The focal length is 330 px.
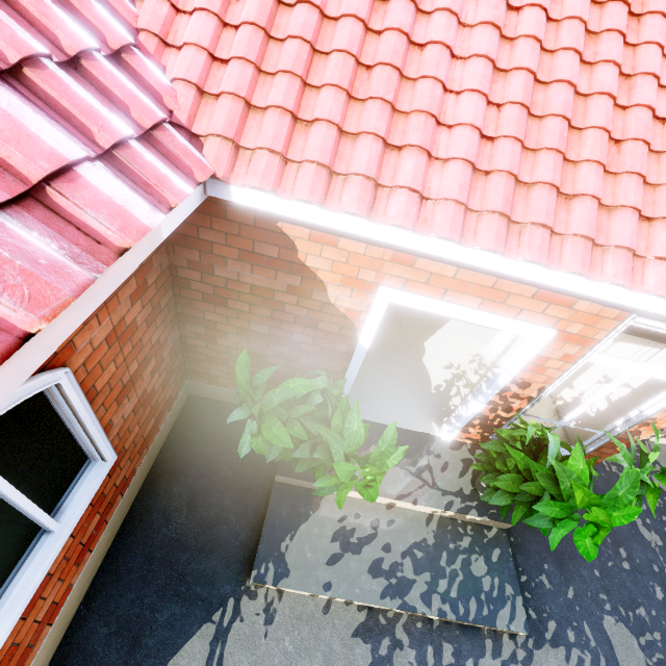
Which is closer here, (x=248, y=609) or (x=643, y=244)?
(x=643, y=244)

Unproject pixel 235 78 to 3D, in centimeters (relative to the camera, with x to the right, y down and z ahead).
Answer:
(-67, -175, 229)

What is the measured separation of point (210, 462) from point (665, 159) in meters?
5.31

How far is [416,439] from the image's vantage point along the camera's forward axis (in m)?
4.63

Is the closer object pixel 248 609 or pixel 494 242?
pixel 494 242

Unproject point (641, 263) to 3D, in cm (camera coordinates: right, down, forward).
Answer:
(233, -52, 252)

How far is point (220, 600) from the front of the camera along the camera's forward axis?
3.29 metres

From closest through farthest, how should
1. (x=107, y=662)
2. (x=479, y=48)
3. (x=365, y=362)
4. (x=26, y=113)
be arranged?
(x=26, y=113)
(x=479, y=48)
(x=107, y=662)
(x=365, y=362)

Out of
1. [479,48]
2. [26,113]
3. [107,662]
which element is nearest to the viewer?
[26,113]

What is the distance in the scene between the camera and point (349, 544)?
373 centimetres

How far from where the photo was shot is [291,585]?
3371 mm

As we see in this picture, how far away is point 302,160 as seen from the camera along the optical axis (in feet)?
7.60

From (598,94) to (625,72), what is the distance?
360 millimetres

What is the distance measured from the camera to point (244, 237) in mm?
2916

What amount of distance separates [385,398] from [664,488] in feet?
15.9

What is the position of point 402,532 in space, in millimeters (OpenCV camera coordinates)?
(819, 2360, 3943)

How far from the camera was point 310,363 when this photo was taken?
398 cm

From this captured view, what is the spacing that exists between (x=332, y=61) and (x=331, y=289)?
173 centimetres

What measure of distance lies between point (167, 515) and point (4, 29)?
404cm

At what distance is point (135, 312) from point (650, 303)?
13.6 ft

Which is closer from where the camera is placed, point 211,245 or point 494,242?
point 494,242

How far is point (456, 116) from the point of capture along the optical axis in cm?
246

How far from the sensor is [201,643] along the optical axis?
3.05 m
